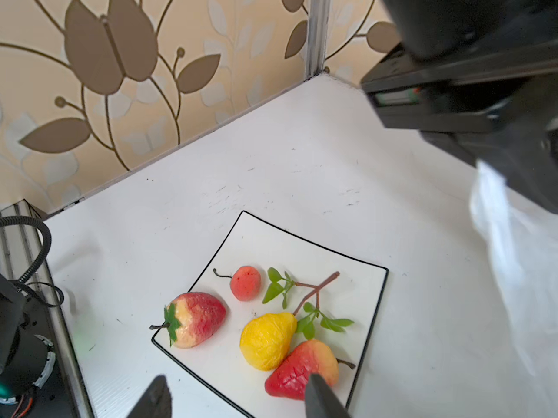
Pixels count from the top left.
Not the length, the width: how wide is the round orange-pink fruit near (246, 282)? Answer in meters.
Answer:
about 0.041 m
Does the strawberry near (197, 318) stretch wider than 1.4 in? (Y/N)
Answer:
Y
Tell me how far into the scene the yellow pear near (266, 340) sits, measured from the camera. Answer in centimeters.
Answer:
about 29.6 cm
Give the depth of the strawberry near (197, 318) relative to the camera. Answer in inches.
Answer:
about 12.4 in
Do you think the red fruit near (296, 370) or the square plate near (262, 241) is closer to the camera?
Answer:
the red fruit
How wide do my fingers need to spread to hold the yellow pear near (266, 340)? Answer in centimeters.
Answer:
about 5.1 cm
